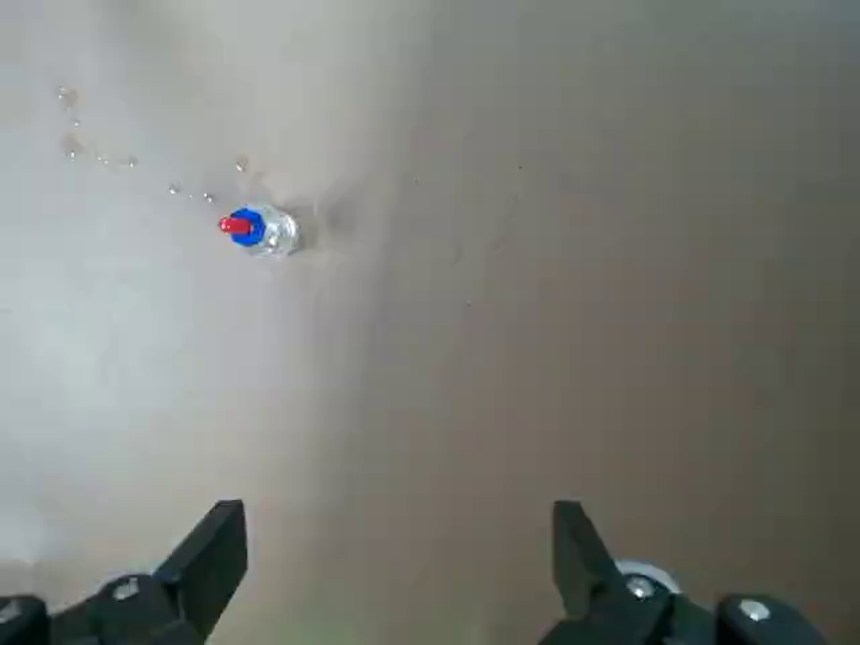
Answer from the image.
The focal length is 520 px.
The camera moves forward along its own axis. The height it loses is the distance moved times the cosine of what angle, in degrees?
6°
